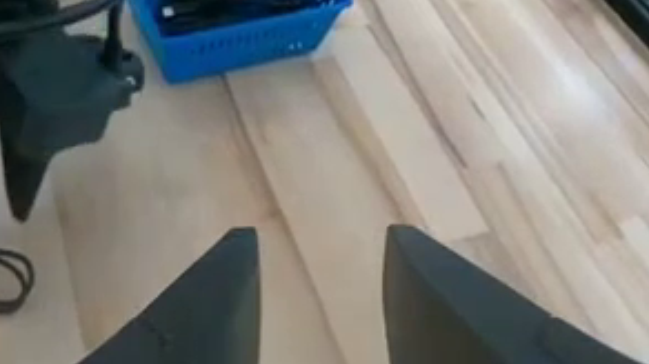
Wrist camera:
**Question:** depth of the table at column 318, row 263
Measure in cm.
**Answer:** 46 cm

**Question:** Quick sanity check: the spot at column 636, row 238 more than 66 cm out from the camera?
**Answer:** no

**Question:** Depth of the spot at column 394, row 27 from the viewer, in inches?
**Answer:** 24 in

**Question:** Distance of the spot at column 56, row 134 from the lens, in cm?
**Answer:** 32 cm

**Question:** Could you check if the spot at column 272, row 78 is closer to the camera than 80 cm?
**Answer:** yes

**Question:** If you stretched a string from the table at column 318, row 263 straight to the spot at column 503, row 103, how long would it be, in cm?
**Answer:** 22 cm

